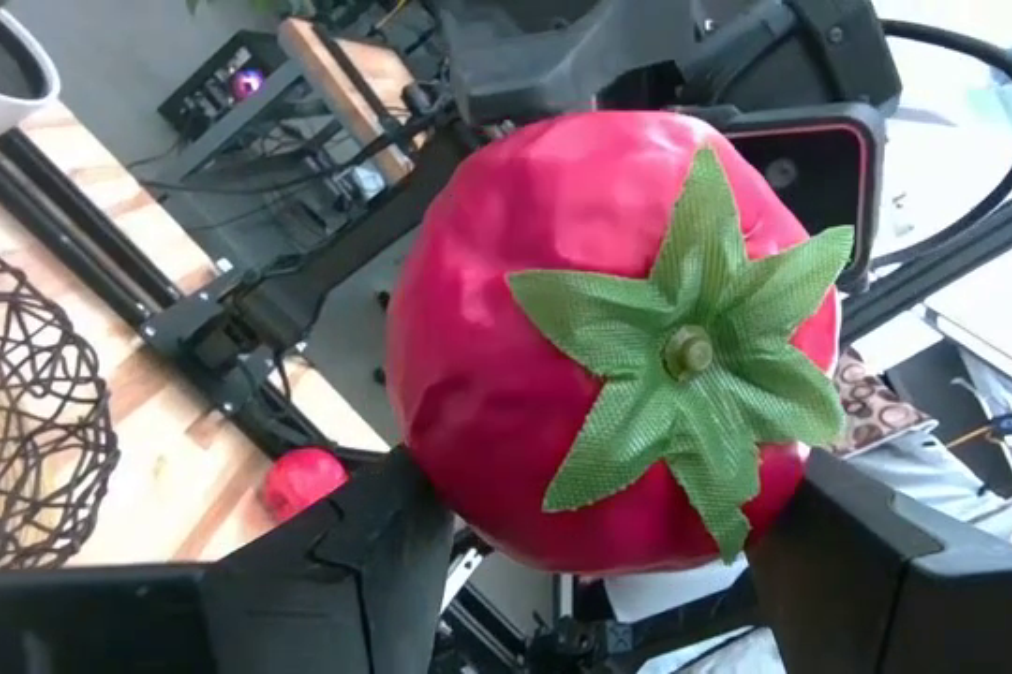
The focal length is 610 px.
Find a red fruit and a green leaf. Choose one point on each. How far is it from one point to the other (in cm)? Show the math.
Red fruit: pixel (306, 474), depth ≈ 62.2 cm
Green leaf: pixel (596, 311), depth ≈ 7.2 cm
Gap across the image ≈ 27.6 cm
Depth gap = 62.2 − 7.2 = 55.0 cm
Distance = √(gap across the image² + depth gap²) = √(27.6² + 55.0²) = 61.5 cm
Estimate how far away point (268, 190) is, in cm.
252.0
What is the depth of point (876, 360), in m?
2.865
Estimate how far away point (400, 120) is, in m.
2.007
